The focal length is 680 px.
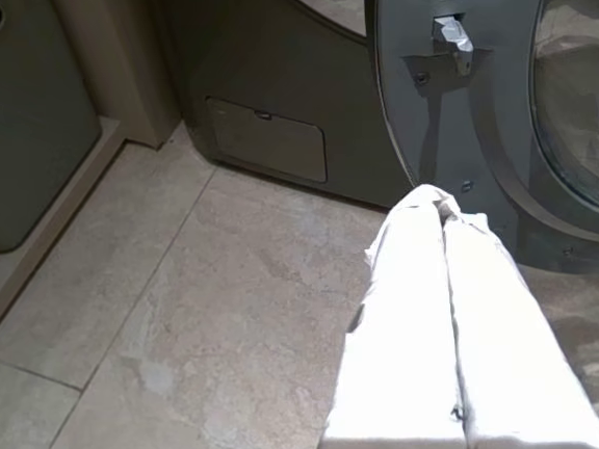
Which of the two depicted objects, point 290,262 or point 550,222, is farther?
point 290,262

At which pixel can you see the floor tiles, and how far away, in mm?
(150,368), 884 mm

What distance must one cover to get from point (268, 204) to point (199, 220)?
10.3cm

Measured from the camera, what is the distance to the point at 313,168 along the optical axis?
0.95 metres

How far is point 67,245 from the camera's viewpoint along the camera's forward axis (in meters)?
1.00

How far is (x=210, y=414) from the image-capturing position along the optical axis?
840mm

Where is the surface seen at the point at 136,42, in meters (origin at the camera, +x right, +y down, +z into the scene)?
(-0.213, -0.242, 0.949)

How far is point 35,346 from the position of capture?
0.92 meters

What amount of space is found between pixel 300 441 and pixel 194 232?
346 mm

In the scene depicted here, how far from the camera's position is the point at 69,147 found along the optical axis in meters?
0.97

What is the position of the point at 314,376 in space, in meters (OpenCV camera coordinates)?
(0.019, 0.192, 0.852)

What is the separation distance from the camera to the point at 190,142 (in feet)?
3.60

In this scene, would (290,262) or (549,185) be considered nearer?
(549,185)

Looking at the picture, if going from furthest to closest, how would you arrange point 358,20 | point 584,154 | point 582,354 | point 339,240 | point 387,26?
1. point 339,240
2. point 582,354
3. point 358,20
4. point 584,154
5. point 387,26

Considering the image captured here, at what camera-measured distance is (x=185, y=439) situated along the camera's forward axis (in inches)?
32.42

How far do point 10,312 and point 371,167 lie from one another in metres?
0.52

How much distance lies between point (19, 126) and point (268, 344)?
402mm

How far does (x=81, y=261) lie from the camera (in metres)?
0.99
